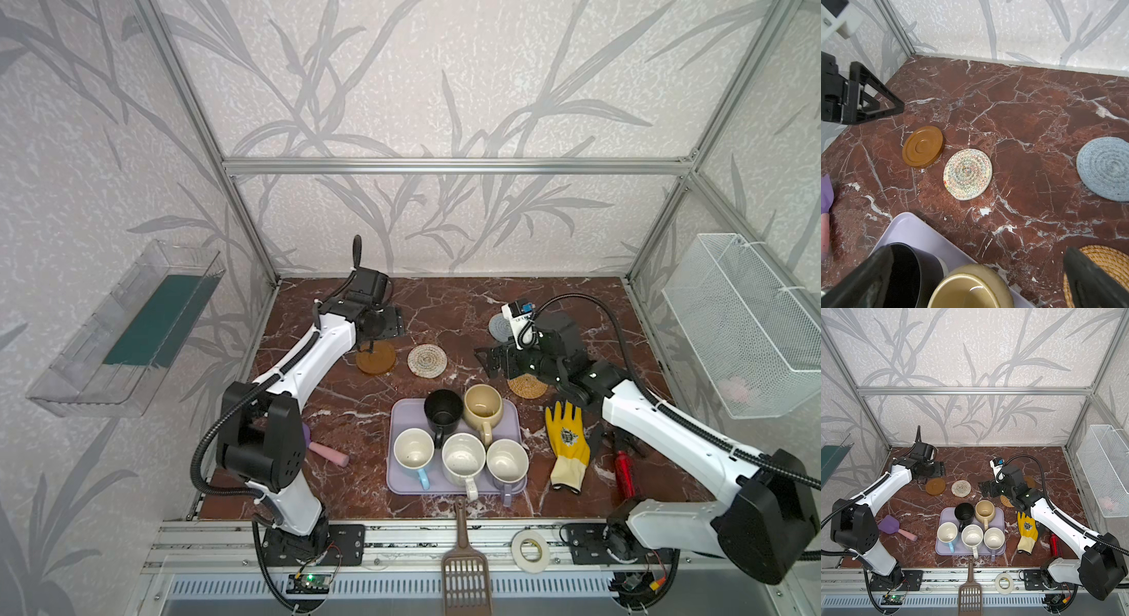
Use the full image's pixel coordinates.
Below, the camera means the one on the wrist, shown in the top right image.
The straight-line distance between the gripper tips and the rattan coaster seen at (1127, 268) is 25.3cm.
